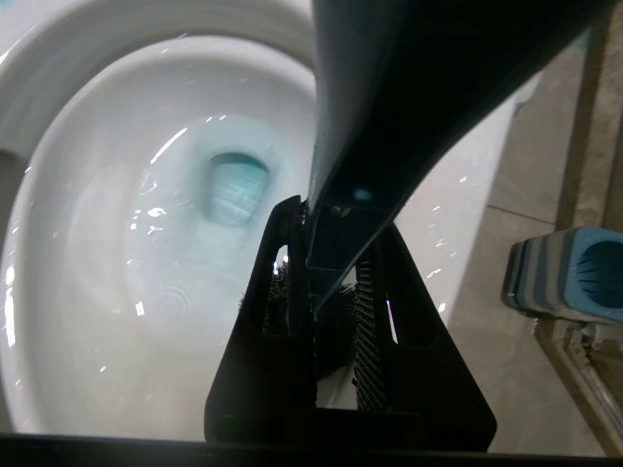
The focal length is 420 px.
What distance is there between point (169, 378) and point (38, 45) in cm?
27.9

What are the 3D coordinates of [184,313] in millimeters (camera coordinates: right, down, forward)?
(-123, 78, 398)

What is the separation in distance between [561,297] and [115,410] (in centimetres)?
49.5

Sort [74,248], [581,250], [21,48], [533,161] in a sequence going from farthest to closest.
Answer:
[533,161]
[581,250]
[74,248]
[21,48]

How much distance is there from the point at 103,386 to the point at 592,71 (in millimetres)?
826

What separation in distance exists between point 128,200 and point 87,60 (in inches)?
5.12

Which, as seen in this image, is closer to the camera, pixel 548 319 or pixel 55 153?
pixel 55 153

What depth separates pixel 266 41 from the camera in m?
0.327

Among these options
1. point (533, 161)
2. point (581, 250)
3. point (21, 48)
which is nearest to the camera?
point (21, 48)

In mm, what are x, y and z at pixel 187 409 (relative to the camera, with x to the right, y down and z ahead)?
(-105, 149, 347)

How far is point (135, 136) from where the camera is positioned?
0.380 metres

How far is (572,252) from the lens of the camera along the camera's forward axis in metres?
0.519

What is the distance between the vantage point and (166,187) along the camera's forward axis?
421mm

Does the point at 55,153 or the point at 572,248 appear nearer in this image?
the point at 55,153

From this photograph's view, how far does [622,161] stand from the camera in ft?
2.116

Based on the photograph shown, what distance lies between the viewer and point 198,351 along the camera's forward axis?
1.259 feet

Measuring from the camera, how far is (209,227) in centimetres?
43.7

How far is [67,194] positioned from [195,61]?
0.520ft

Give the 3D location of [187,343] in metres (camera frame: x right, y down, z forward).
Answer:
(-0.116, 0.103, 0.385)

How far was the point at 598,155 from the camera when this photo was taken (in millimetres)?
664

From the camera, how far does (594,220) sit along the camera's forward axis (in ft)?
2.133

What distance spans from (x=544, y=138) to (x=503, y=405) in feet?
1.400

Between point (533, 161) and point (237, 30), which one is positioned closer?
point (237, 30)
